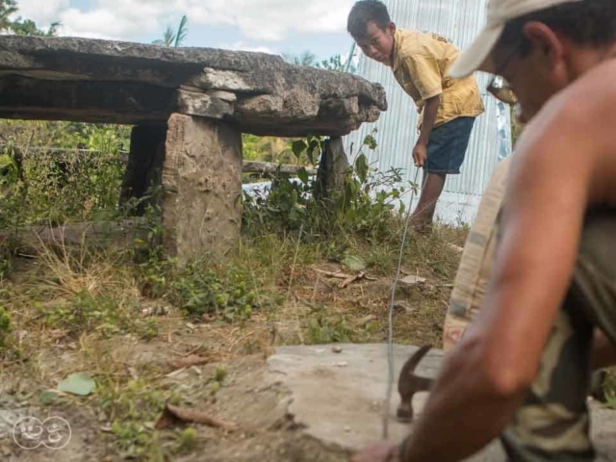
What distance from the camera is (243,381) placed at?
2.79m

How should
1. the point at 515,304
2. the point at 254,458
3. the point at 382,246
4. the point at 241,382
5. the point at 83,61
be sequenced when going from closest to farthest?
1. the point at 515,304
2. the point at 254,458
3. the point at 241,382
4. the point at 83,61
5. the point at 382,246

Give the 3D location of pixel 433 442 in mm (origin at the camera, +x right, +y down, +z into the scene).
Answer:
(231, 388, 1486)

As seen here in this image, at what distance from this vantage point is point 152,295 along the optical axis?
3910mm

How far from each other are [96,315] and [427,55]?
2795 mm

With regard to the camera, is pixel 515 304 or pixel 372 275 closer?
pixel 515 304

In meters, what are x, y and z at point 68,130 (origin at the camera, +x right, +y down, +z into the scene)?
(-3.12, -1.31, 10.56)

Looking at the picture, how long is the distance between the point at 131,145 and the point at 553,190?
4.78 metres

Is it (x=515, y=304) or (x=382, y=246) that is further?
(x=382, y=246)

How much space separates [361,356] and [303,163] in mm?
2802

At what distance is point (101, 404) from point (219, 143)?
6.50 ft

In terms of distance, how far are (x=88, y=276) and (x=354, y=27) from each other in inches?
95.2

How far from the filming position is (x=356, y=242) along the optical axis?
16.4 feet

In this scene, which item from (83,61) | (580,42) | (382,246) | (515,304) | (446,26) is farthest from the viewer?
(446,26)

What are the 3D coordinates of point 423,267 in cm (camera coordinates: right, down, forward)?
(69, 22, 487)

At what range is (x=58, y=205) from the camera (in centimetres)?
503

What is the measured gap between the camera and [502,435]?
173 cm

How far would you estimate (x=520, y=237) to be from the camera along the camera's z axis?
4.46 ft

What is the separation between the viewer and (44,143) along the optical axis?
7000 mm

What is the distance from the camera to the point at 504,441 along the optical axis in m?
1.72

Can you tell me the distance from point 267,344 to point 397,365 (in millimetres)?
624

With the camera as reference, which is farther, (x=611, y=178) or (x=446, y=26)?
(x=446, y=26)

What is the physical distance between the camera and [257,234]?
15.6 feet
